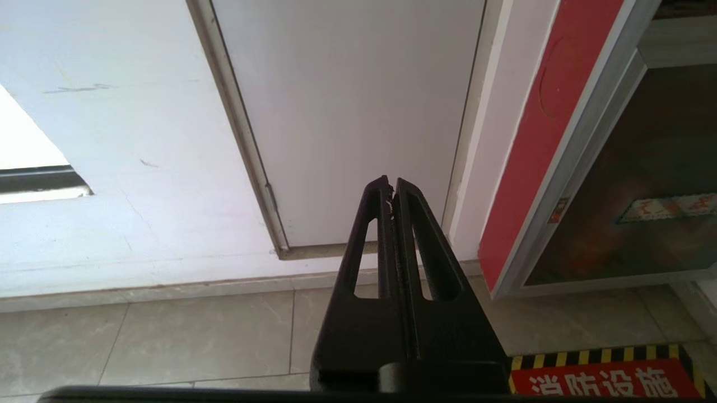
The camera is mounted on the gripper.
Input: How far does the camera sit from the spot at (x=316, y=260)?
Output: 1.232 meters
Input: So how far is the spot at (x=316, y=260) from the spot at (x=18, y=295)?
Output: 1.109 meters
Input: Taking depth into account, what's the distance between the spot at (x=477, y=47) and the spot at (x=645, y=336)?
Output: 1.082 meters
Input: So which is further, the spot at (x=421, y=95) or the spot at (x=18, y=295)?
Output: The spot at (x=18, y=295)
